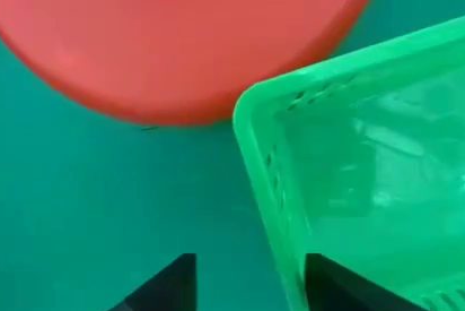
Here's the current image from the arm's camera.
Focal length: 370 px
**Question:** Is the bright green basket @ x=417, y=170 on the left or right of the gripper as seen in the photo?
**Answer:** right

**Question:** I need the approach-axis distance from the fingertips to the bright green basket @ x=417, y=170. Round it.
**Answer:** 4 cm

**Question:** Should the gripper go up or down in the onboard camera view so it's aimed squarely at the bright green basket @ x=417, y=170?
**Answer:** up

